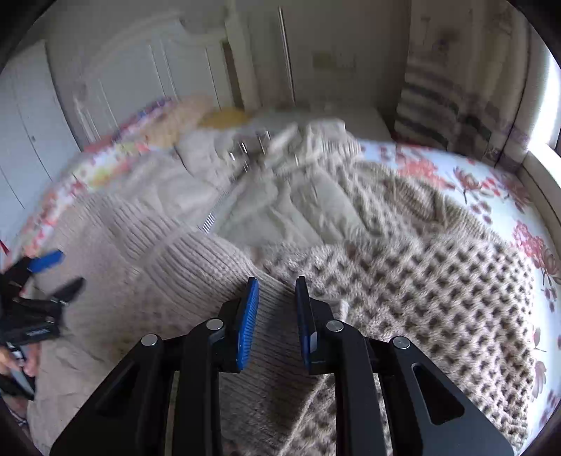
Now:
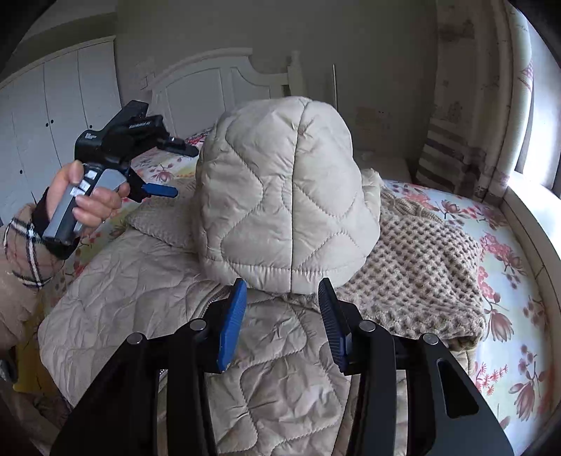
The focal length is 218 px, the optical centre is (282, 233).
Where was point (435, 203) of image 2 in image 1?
[446, 176]
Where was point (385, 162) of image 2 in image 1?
[353, 113]
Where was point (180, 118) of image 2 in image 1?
[118, 102]
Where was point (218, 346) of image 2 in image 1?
on the gripper
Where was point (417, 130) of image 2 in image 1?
[390, 74]
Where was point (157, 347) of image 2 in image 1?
on the gripper
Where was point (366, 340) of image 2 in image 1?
on the gripper
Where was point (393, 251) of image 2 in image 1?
hidden
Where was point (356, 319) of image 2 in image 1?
on the gripper
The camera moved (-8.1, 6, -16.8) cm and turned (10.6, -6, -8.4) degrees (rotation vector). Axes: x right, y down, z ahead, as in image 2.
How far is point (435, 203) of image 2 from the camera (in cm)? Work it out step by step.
In image 1: (446, 176)
Lens distortion: too large to triangulate
Depth ≈ 36.4 cm
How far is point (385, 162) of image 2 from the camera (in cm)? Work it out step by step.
In image 1: (353, 113)
Lens distortion: too large to triangulate
Depth ≈ 92.4 cm
